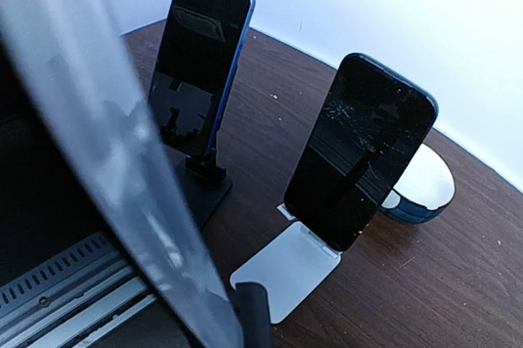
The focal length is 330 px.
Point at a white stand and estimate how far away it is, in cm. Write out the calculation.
Position in the image: (292, 265)
Opposite edges: (264, 247), (310, 293)
Apparent size = √((310 - 264)² + (293 - 247)²) = 65 px
True size ≈ 6.6 cm
Depth = focal length × true size / apparent size = 330 × 6.6 / 65 = 33.5 cm
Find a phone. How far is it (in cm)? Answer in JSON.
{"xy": [375, 118], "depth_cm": 19.8}
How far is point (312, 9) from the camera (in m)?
0.588
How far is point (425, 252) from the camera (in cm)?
36.3
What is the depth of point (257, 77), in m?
0.544
